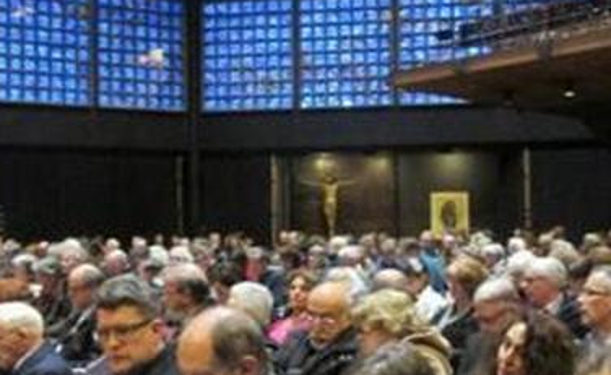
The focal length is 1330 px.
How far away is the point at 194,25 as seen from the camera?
25538mm

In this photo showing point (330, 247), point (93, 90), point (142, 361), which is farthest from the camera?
point (93, 90)

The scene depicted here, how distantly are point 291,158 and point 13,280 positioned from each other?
1693 centimetres

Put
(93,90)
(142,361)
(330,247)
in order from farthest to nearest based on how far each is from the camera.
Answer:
1. (93,90)
2. (330,247)
3. (142,361)

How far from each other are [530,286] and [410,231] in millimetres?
17323

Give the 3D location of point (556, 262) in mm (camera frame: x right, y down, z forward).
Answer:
(1602, 476, 8527)

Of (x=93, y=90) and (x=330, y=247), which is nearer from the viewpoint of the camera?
(x=330, y=247)

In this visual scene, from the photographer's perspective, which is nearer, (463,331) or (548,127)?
(463,331)

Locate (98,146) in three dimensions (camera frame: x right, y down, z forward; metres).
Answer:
(-3.73, -0.73, 24.07)

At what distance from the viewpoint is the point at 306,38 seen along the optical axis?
25.4 meters

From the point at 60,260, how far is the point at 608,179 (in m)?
14.6

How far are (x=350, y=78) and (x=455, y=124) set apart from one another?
2.18 m

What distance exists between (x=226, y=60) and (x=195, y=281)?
59.1 feet

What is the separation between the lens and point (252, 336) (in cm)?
423

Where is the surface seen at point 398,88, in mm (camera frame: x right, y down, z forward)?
(1584, -1680, 22555)

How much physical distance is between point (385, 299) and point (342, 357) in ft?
2.27

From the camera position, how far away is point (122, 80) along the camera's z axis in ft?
80.6

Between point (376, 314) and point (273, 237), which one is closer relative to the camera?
point (376, 314)

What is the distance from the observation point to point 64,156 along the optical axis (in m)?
23.8

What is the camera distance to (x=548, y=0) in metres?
24.1

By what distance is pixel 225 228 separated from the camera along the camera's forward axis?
84.6 feet

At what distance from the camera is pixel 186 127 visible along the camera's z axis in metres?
25.5

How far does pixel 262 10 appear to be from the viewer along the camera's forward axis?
25.5m
